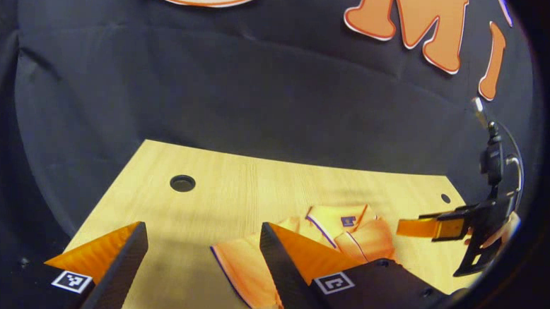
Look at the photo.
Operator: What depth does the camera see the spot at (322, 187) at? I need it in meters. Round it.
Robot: 0.56 meters from the camera.
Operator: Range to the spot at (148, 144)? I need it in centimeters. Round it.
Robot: Its depth is about 52 centimeters.
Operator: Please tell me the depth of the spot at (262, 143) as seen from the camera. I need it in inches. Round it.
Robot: Maybe 22 inches.
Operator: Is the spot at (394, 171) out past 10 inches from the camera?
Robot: yes
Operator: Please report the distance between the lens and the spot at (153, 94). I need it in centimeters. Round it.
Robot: I'd estimate 45 centimeters.
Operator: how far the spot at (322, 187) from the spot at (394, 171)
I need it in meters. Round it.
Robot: I'd say 0.26 meters.
